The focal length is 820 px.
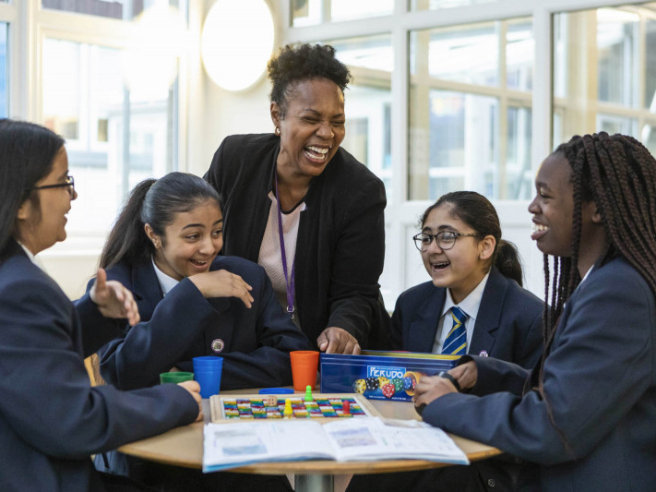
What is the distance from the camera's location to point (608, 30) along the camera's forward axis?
496 cm

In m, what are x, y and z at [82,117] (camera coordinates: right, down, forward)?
(-1.68, -0.88, 5.58)

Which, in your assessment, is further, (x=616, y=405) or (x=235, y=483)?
(x=235, y=483)

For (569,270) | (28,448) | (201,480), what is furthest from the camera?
(201,480)

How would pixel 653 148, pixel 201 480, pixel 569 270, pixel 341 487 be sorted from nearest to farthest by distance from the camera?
pixel 569 270 < pixel 201 480 < pixel 341 487 < pixel 653 148

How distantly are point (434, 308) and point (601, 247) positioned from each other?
3.28 feet

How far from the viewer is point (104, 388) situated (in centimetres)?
180

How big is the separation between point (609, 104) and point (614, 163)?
327 cm

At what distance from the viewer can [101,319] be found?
215 centimetres

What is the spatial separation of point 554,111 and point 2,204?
4088mm

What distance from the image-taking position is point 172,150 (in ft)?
20.7

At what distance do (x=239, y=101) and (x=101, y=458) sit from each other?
4165mm

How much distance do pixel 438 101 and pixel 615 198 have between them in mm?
3865

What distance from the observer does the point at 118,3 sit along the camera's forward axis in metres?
5.80

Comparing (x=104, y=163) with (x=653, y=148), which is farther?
(x=104, y=163)

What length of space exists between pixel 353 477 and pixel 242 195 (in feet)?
3.73

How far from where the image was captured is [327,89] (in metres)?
3.01

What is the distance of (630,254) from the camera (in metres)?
1.87

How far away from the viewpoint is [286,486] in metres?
2.64

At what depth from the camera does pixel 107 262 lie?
2698 mm

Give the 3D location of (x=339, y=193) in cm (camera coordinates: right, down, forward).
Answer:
(4, -20, 313)

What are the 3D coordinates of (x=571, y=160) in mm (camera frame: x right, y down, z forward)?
(602, -212, 2026)

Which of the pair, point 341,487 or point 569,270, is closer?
point 569,270
